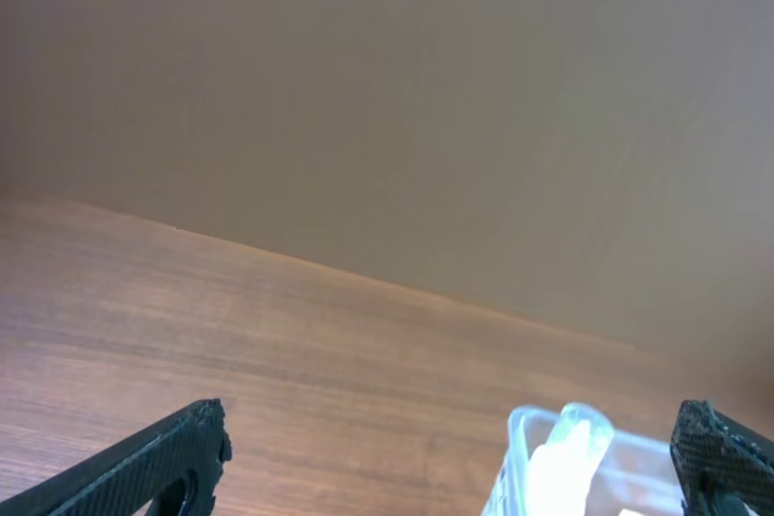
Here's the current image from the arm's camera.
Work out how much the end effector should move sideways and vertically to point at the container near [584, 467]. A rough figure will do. 7 centimeters right and 15 centimeters down should do it.
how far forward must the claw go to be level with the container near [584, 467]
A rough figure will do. I'd say 11 centimeters.
